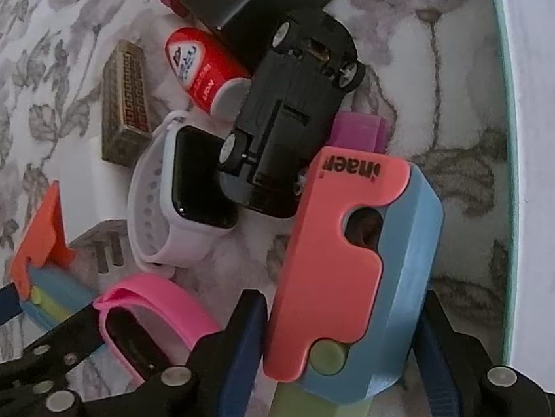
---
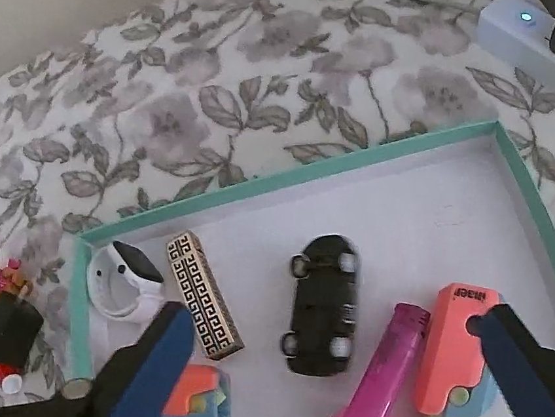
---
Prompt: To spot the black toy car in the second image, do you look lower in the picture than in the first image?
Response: yes

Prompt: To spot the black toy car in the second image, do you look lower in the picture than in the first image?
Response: yes

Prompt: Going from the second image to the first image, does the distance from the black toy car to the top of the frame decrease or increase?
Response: decrease

